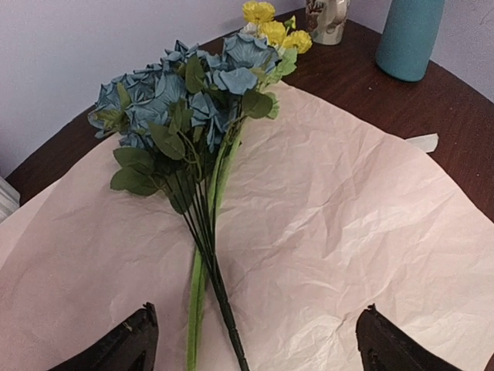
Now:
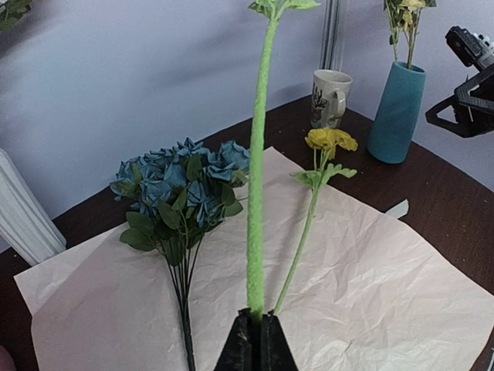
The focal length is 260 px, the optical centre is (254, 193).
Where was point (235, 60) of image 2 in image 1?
out of view
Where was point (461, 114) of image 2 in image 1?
out of view
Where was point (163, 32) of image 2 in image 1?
out of view
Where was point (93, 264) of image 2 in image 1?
[41, 216]
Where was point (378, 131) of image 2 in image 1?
[389, 40]
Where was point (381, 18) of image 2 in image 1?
out of view
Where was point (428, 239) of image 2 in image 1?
[453, 178]
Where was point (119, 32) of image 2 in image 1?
out of view
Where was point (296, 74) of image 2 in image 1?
out of view
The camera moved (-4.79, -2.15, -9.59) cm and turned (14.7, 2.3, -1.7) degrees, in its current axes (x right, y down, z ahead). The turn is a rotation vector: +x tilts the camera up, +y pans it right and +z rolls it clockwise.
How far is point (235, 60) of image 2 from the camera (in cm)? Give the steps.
In image 1: out of view, so can't triangulate
Estimated depth ≈ 53.2 cm
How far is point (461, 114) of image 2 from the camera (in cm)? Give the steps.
In image 1: out of view, so can't triangulate
Estimated depth ≈ 26.7 cm
